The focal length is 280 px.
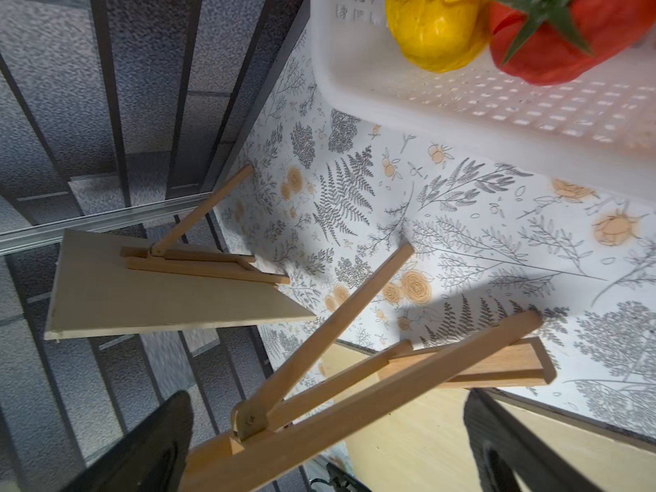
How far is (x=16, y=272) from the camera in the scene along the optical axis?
60.8cm

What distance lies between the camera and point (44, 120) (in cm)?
38.9

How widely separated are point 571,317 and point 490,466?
0.195 m

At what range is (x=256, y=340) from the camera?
868 mm

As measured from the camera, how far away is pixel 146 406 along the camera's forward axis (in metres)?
0.681

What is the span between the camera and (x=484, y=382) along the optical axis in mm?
233

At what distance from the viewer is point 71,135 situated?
1.427ft

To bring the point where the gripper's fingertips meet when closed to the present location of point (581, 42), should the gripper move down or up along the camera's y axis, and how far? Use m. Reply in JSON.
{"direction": "up", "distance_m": 0.140}

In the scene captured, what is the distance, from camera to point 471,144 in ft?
0.458

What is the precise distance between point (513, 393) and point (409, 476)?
25.9cm

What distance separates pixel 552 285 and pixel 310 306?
1.261 ft

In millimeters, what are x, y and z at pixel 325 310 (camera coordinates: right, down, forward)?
(-5, 109, 492)

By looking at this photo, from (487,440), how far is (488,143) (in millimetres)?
117

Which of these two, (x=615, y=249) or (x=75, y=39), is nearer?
(x=615, y=249)

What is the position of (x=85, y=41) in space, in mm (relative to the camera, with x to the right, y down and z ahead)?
(-279, -219, 316)

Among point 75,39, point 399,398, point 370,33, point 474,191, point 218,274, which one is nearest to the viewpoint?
point 399,398

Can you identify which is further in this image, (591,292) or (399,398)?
(591,292)

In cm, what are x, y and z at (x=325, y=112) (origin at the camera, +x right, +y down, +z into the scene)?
(-0.3, -16.0, 35.8)

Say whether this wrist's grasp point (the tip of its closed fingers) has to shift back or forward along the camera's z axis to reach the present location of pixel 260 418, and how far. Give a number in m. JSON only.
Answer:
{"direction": "forward", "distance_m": 0.086}

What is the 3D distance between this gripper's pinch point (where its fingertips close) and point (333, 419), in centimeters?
7.3

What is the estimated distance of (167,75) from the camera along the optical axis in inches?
15.77

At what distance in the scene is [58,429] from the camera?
58.9cm

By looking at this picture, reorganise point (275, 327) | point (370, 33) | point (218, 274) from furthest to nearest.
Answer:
point (275, 327) → point (218, 274) → point (370, 33)

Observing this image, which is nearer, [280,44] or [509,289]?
[509,289]

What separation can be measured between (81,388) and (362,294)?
747mm

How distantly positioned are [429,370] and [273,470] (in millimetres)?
110

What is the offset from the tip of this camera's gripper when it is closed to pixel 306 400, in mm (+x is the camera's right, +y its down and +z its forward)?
(-19, 81, 156)
